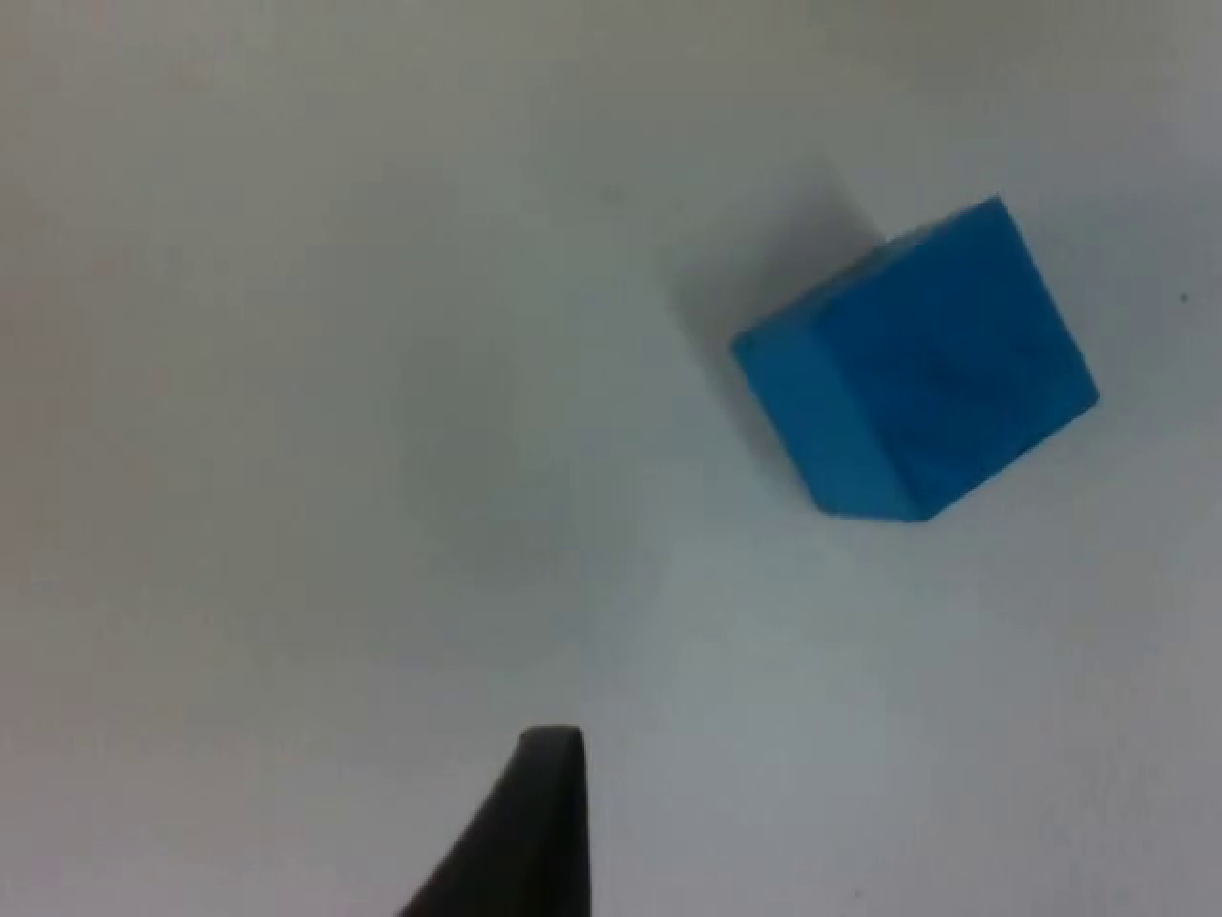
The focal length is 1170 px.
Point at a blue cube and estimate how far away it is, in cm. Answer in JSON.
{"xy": [919, 371], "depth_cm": 22.9}
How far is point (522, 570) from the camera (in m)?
0.261
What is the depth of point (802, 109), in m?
0.287
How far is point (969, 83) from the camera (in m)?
0.299
